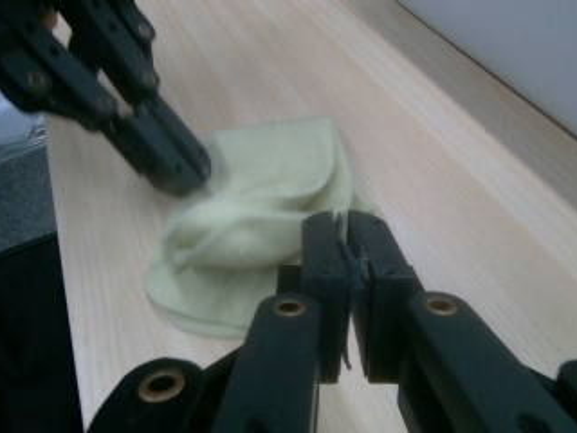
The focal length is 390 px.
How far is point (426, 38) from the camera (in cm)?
25.3
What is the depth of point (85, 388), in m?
0.148
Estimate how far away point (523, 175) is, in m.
0.185
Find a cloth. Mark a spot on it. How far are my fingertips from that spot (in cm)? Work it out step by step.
Where the fingertips would meet: at (335, 239), depth: about 11.2 cm
Cloth: at (274, 197), depth: about 15.6 cm
Ahead = object depth - fingertip depth = 15.6 - 11.2 = 4.4 cm
Right of the fingertips: about -2.0 cm
Down from the fingertips: about -1.4 cm
Straight-line distance = sqrt(ahead^2 + right^2 + down^2) = sqrt(4.4^2 + (-2.0)^2 + (-1.4)^2) = 5.0 cm
